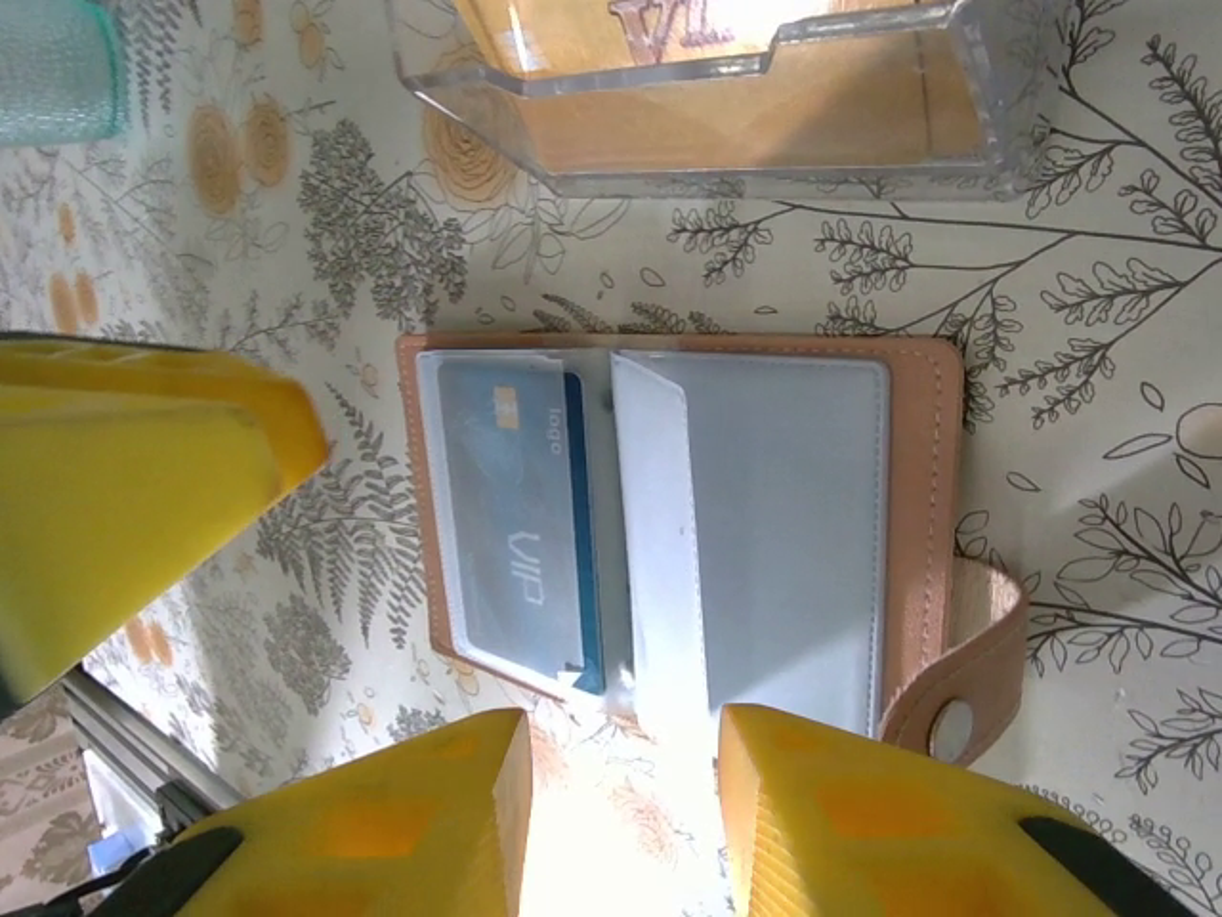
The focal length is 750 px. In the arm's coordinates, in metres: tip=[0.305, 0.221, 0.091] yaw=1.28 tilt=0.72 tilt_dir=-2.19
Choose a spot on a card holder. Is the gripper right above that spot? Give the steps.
Card holder: at (783, 516)
Spot straight below the gripper: (849, 575)
Offset right in the picture: about -0.014 m
Offset up in the picture: about 0.011 m
Picture right, in the arm's axes = (cos(yaw), sin(yaw)) = (cos(1.28), sin(1.28)) = (0.287, 0.958)
Picture up, in the arm's axes = (-sin(yaw), cos(yaw)) = (-0.958, 0.287)
Move = offset right * picture right + offset up * picture up = -0.014 * (0.287, 0.958) + 0.011 * (-0.958, 0.287) = (-0.015, -0.010) m
New position = tip + move = (0.305, 0.221) + (-0.015, -0.010) = (0.290, 0.211) m
Length of the move = sqrt((-0.015)^2 + (-0.010)^2) = 0.018 m
Lined up (within 0.02 m)? 0.018 < 0.02, so yes
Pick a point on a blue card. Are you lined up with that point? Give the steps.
Blue card: at (520, 516)
Spot straight below the gripper: (849, 575)
Offset right in the picture: about -0.089 m
Offset up in the picture: about -0.004 m
Picture right, in the arm's axes = (cos(yaw), sin(yaw)) = (cos(1.28), sin(1.28)) = (0.287, 0.958)
Picture up, in the arm's axes = (-sin(yaw), cos(yaw)) = (-0.958, 0.287)
Move = offset right * picture right + offset up * picture up = -0.089 * (0.287, 0.958) + (-0.004) * (-0.958, 0.287) = (-0.022, -0.086) m
New position = tip + move = (0.305, 0.221) + (-0.022, -0.086) = (0.283, 0.135) m
Length of the move = sqrt((-0.022)^2 + (-0.086)^2) = 0.089 m
Lined up (within 0.02 m)? 0.089 >= 0.02, so no
